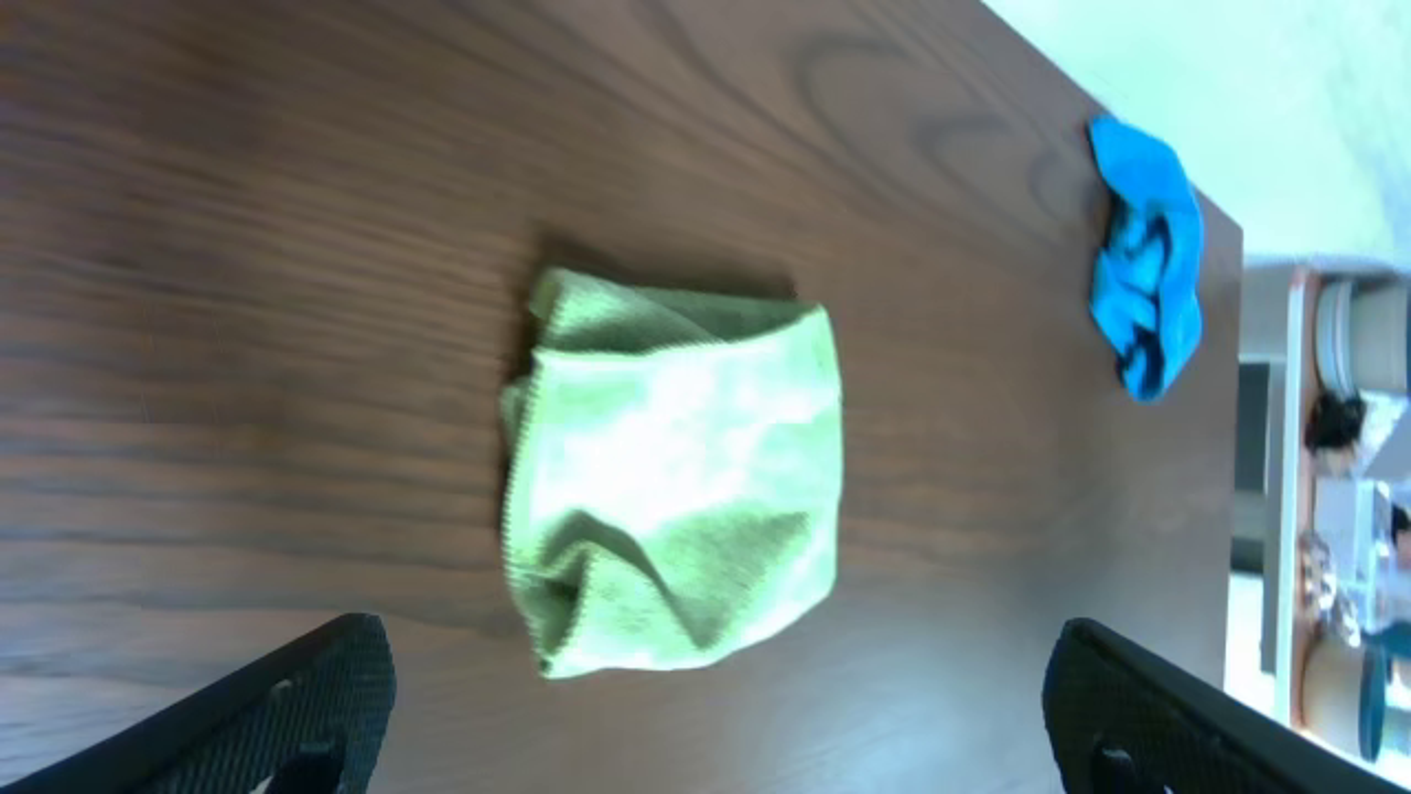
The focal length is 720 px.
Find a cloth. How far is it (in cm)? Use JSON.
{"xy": [673, 415], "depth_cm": 24.2}
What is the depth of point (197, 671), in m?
0.19
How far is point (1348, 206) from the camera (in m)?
0.81
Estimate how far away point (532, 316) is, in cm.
24.8
